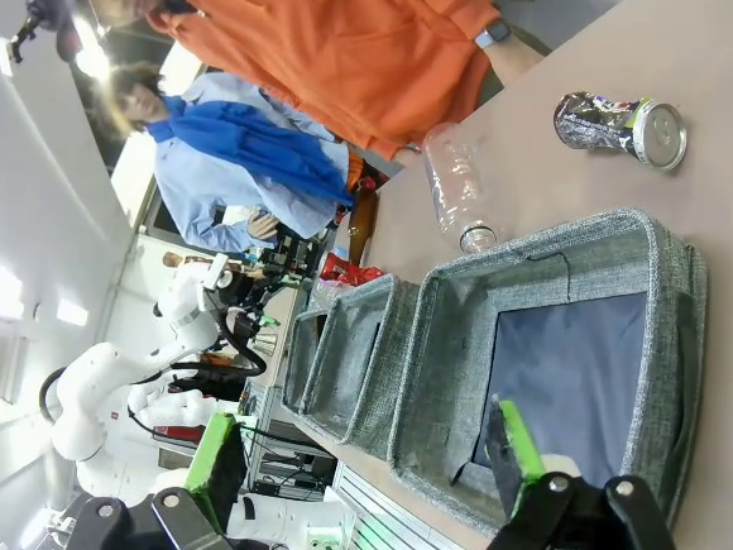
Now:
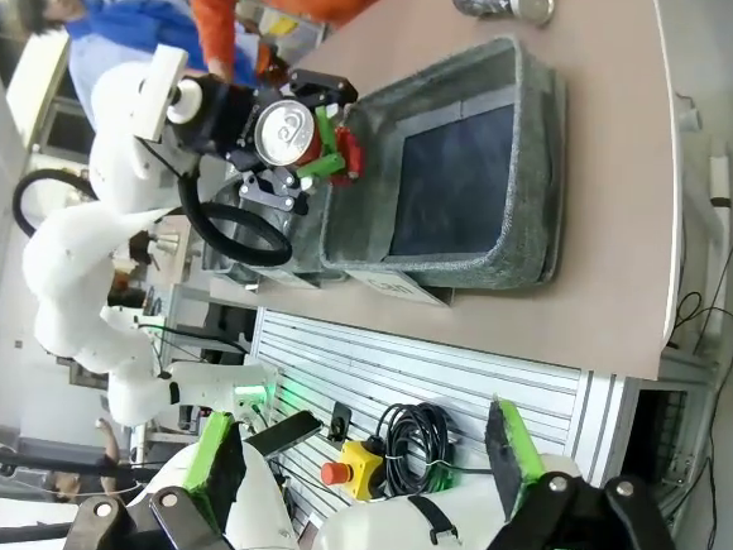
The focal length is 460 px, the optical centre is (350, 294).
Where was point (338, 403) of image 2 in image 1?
out of view
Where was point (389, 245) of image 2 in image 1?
[473, 449]
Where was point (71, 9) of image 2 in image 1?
[152, 110]
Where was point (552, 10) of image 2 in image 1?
[685, 148]
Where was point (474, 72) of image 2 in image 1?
[586, 249]
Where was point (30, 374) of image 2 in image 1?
[123, 447]
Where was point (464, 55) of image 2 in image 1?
[572, 232]
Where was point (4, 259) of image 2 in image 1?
[105, 334]
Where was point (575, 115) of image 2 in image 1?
[718, 319]
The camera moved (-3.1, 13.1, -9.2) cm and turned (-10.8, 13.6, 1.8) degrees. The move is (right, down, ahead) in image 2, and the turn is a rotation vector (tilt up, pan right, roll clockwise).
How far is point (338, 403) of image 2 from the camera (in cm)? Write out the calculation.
In image 1: out of view, so can't triangulate
Depth by eye ≈ 88.4 cm
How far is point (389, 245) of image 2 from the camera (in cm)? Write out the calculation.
In image 1: (473, 449)
Lens distortion: too large to triangulate
Depth by eye ≈ 58.1 cm
